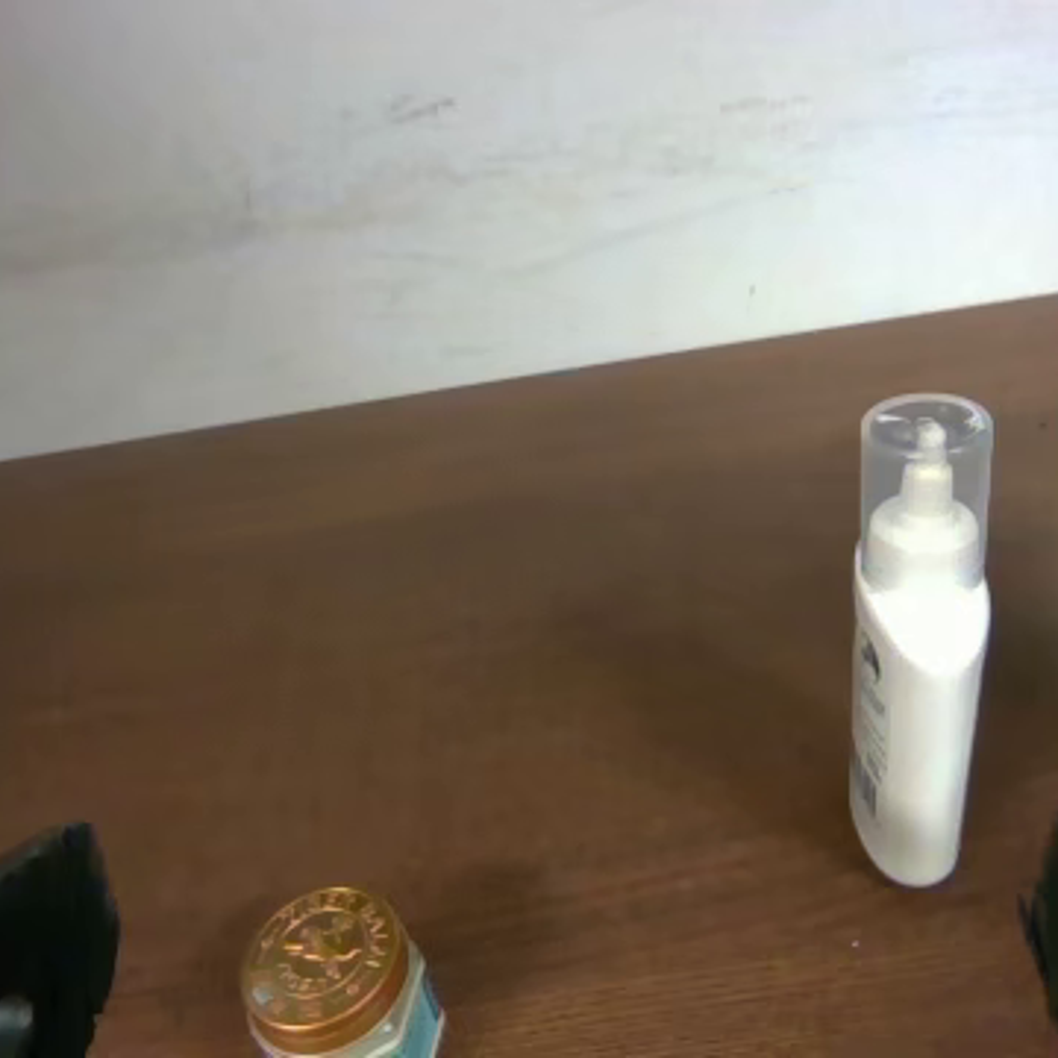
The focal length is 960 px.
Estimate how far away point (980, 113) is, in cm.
56.4
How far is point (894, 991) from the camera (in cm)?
25.2
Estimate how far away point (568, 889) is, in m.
0.292
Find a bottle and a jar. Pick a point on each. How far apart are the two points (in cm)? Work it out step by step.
Bottle: pixel (921, 598), depth ≈ 22.5 cm
Jar: pixel (333, 974), depth ≈ 22.0 cm
Offset in the image plane ≈ 16.3 cm
Depth offset = 22.5 − 22.0 = 0.5 cm
Total distance = √(offset in the image plane² + depth offset²) = √(16.3² + 0.5²) = 16.3 cm
